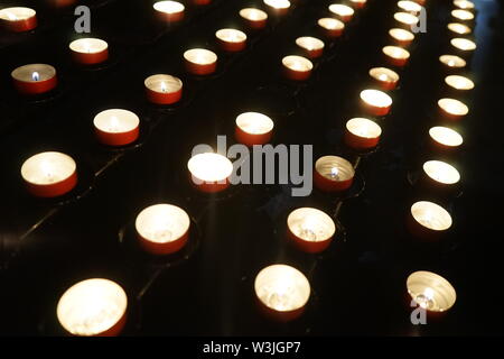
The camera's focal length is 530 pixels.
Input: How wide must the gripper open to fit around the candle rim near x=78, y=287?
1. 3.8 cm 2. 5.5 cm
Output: 1. 3.8 cm
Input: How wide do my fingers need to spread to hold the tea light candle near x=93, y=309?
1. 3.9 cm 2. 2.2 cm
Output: 1. 3.9 cm
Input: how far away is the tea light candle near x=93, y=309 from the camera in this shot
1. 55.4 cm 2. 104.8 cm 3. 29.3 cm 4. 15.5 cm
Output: 3. 29.3 cm
